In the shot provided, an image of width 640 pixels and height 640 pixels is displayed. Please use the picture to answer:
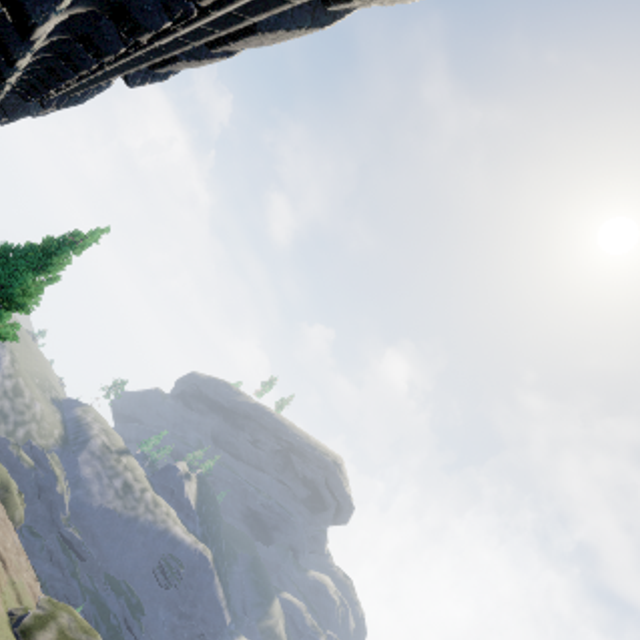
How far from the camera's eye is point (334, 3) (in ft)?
15.1

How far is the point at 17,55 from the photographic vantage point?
2.76 meters

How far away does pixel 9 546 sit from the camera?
67.5 meters

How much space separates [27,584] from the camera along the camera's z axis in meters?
65.7
